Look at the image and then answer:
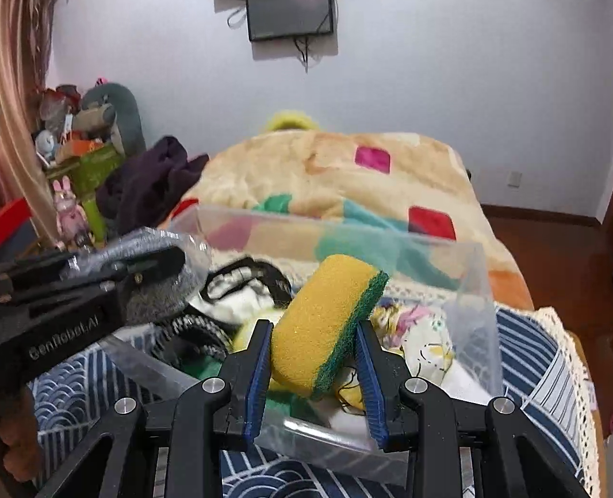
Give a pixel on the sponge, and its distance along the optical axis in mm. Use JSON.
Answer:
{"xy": [324, 324], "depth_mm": 112}

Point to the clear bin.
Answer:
(482, 324)

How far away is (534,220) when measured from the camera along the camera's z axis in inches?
58.11

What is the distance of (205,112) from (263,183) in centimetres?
107.4

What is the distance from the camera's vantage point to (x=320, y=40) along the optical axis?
1.145m

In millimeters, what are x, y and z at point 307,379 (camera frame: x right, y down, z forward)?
(0, 48, 102)

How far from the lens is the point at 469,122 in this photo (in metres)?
1.257

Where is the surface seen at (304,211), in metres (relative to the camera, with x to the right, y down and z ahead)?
(-0.003, -0.066, 0.525)

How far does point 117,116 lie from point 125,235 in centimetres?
111.9

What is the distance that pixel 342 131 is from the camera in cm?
140.7

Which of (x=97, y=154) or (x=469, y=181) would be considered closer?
(x=469, y=181)

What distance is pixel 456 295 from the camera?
218 millimetres

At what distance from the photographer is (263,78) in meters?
1.289

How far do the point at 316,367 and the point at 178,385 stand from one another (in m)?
0.071

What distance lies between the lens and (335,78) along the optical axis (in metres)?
1.254

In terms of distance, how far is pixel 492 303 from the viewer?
5.56 inches

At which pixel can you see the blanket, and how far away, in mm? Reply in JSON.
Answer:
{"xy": [367, 171], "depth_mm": 615}

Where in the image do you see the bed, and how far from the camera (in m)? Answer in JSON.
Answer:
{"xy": [301, 497], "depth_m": 0.123}

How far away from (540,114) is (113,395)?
191.3cm

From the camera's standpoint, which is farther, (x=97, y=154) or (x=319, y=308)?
(x=97, y=154)

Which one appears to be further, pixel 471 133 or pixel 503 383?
pixel 471 133
